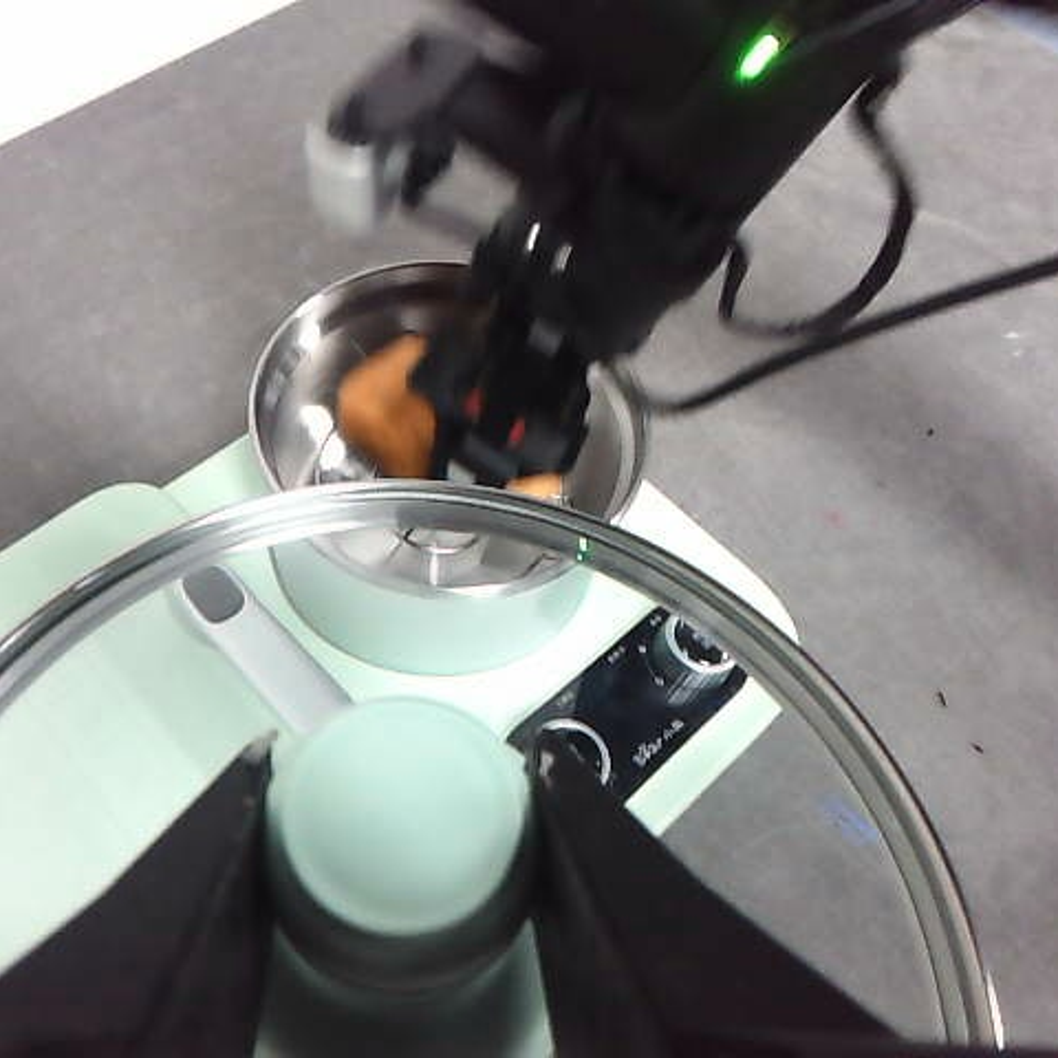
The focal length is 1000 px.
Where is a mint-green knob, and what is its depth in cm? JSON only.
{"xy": [400, 805], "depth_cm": 10.6}
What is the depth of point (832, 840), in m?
0.457
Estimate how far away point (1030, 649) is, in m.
0.509
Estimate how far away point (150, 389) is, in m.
0.565
